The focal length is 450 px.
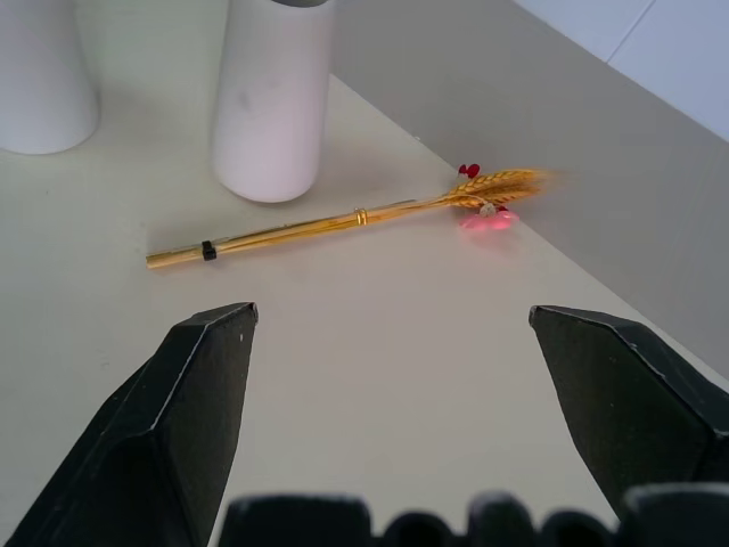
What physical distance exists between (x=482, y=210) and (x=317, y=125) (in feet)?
0.54

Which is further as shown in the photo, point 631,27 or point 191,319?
point 631,27

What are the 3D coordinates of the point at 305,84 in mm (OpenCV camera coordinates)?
(-32, -114, 271)

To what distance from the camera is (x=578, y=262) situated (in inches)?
15.57

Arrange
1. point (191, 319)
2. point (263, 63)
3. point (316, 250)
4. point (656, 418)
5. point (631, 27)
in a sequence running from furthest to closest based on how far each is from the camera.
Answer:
1. point (631, 27)
2. point (316, 250)
3. point (263, 63)
4. point (191, 319)
5. point (656, 418)

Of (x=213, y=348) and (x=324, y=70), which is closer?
(x=213, y=348)

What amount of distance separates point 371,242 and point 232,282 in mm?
106

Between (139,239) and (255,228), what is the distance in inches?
2.93

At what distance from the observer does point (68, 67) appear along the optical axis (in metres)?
0.28

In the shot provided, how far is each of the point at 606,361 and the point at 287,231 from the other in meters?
0.26

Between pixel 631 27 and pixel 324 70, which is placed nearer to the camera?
pixel 324 70

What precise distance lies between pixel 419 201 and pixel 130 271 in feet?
0.73

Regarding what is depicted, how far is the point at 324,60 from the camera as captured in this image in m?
0.27

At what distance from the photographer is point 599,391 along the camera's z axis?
0.254ft

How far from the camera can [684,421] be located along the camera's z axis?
0.198ft

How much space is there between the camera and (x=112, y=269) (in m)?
0.27

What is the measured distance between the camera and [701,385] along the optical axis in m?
0.06

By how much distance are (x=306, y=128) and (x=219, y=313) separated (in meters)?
0.23

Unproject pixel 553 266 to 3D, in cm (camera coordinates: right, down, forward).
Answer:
(16.6, -0.6, 38.3)

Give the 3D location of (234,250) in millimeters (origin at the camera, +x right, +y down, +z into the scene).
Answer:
(-83, -15, 298)

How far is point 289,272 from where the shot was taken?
0.30m

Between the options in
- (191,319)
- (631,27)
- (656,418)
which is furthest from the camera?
(631,27)

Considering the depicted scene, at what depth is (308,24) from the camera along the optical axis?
0.24 meters
